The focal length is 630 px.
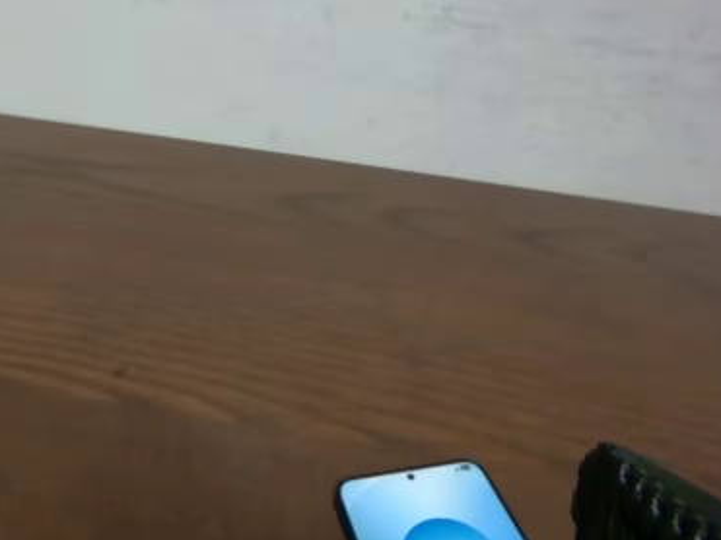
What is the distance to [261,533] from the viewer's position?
268 millimetres

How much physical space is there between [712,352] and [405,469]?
259 mm

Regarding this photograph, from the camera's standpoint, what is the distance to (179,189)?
0.52m

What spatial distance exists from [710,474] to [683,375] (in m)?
0.08

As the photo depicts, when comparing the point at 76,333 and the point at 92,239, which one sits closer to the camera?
the point at 76,333

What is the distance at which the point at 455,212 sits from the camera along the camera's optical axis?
0.56m

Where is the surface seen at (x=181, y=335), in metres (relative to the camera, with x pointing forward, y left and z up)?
(0.363, 0.106, -0.038)

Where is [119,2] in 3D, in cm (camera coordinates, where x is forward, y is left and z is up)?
(53.7, 21.6, 24.0)

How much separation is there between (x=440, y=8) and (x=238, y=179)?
22.7 centimetres

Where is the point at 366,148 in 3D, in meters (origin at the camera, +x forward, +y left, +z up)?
(0.612, -0.004, 0.117)

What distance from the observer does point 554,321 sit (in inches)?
17.60

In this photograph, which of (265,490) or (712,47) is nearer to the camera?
(265,490)

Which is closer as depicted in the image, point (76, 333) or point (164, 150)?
point (76, 333)

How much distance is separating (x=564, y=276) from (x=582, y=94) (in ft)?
0.62

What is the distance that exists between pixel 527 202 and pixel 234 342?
0.35m

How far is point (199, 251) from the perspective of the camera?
1.448 feet

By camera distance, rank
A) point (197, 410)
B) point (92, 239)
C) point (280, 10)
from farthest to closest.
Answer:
1. point (280, 10)
2. point (92, 239)
3. point (197, 410)

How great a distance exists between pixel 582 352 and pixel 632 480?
349 millimetres

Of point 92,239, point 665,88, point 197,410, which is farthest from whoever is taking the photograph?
point 665,88

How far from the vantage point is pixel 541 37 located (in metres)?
0.56

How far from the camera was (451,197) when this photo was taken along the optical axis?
0.59 metres

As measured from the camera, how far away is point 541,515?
30.7cm

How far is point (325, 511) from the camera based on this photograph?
0.28 metres
